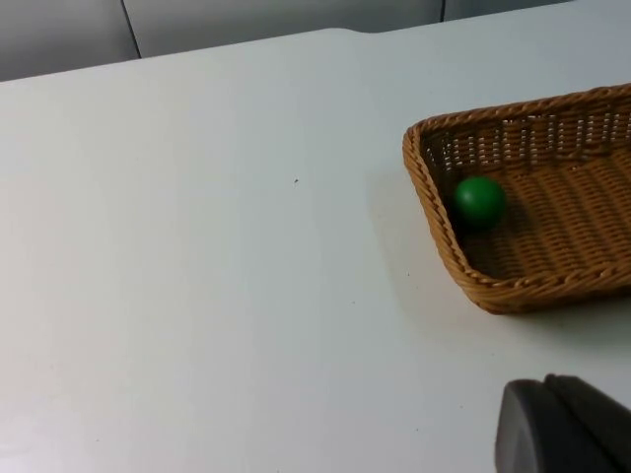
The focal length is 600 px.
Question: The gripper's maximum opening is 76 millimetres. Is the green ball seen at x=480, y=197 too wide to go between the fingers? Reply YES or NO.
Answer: NO

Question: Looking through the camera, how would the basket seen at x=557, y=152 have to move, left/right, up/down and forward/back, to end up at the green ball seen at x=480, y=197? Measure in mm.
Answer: 85 left, 46 down, 62 back

